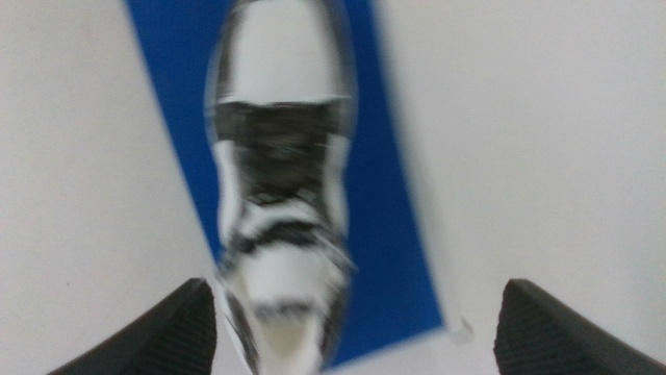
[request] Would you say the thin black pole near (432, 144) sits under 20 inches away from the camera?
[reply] not in the image
